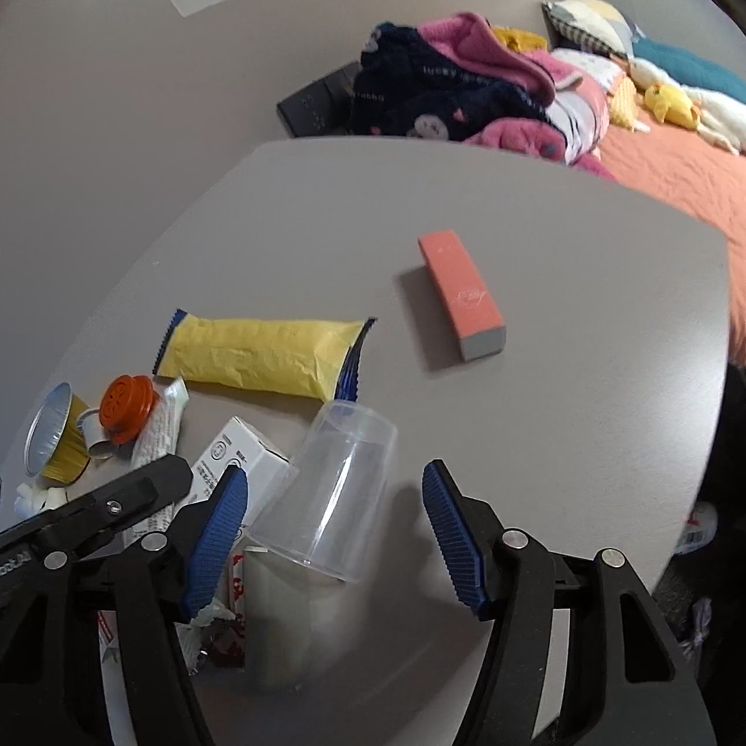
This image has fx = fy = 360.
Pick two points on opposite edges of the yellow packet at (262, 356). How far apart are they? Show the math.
True size ≈ 3.4 cm
Edges: (261, 390), (264, 320)
Size in pixels = √((264 − 261)² + (390 − 320)²) = 70 px
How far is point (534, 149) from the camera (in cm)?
24.7
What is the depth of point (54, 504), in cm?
19.2
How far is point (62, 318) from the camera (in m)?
0.32
